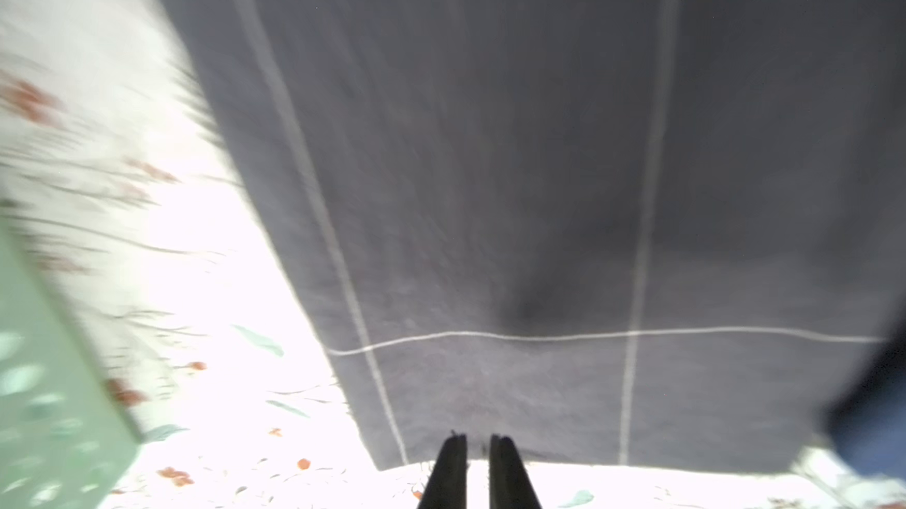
distance, fingertips to the folded pillowcase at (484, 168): 7.3 centimetres.
